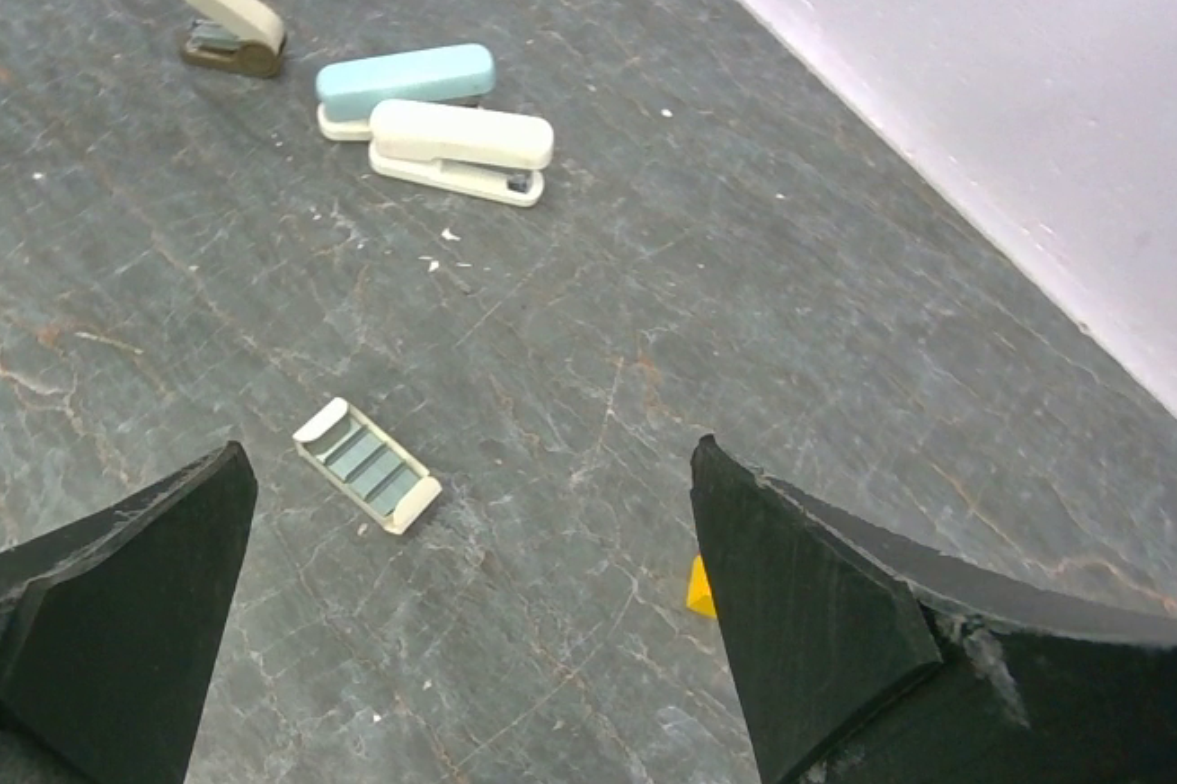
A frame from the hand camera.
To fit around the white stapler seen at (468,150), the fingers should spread 47 millimetres.
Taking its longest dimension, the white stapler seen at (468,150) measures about 101 millimetres.
